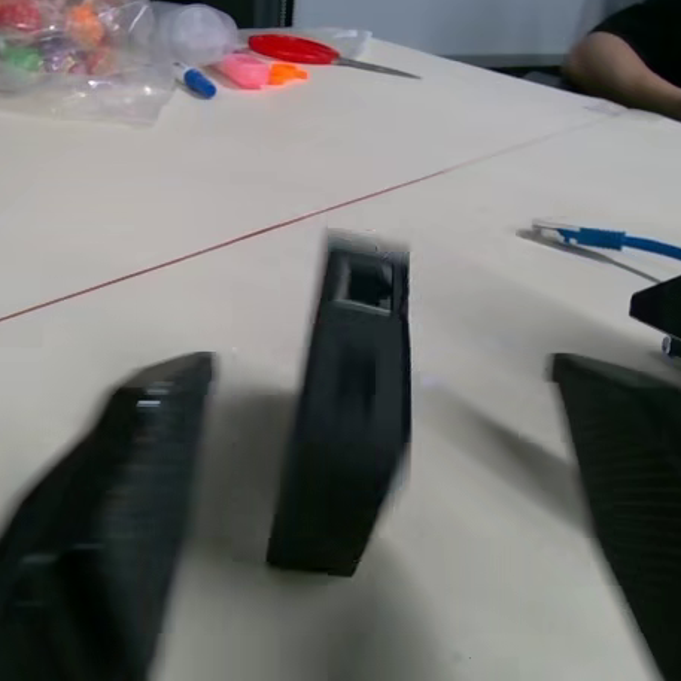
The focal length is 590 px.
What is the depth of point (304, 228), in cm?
25.6
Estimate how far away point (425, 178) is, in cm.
33.4
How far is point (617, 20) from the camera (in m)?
0.898
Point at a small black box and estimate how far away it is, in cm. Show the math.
Location: (346, 398)
Opposite edges: (298, 398), (409, 421)
Size in pixels = √((409 − 298)² + (421 − 398)²) = 113 px
True size ≈ 1.5 cm
Depth = focal length × true size ÷ size in pixels = 590 × 1.5 ÷ 113 = 7.8 cm
